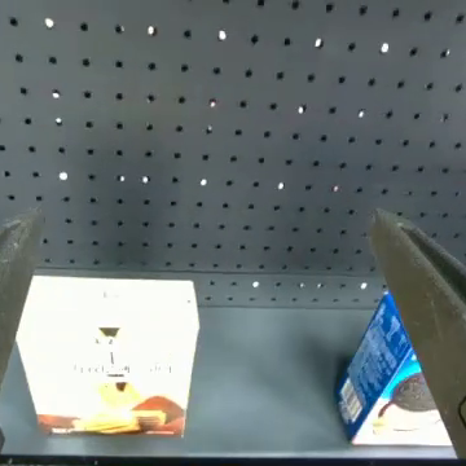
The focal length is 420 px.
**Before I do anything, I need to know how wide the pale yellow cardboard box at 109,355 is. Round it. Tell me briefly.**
To grasp the pale yellow cardboard box at 109,355, the gripper must open about 12 cm.

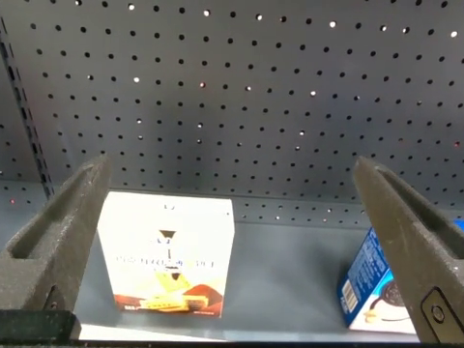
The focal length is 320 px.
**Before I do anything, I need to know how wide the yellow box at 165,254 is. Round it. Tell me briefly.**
To grasp the yellow box at 165,254, the gripper must open about 12 cm.

